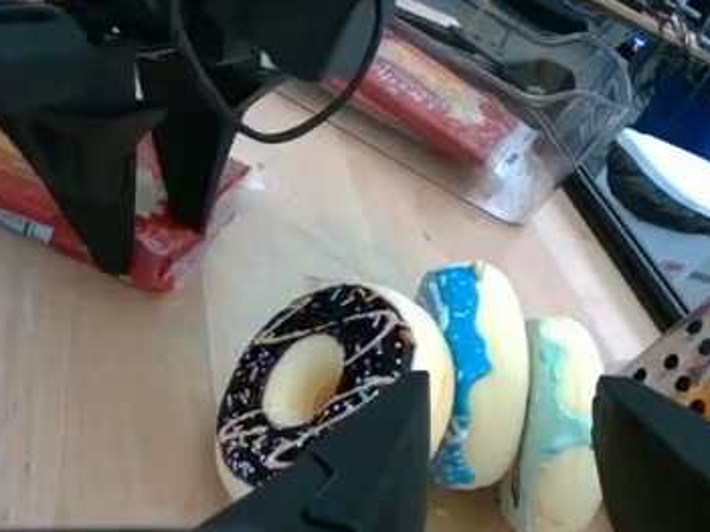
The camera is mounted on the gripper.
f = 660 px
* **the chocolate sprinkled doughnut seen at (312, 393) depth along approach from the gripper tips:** 8.4 cm
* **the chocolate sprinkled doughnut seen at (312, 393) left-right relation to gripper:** Left
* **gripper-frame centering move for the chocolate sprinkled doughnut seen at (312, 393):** Left 5.3 cm; down 4.8 cm
